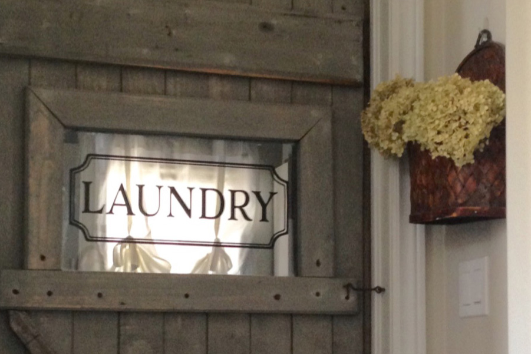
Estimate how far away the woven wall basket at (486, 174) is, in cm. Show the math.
Endpoints: (483, 29), (483, 219)
Real span: about 36.2 cm
Span in the image = 219 - 29 = 190 px
Focal length: about 1020 px
Distance = focal length * real span / span in the image = 1020 * 36.2 / 190 = 194.3 cm
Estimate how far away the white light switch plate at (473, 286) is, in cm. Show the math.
Endpoints: (472, 259), (472, 317)
Real span: about 11.7 cm
Span in the image = 317 - 259 = 58 px
Distance = focal length * real span / span in the image = 1020 * 11.7 / 58 = 205.8 cm
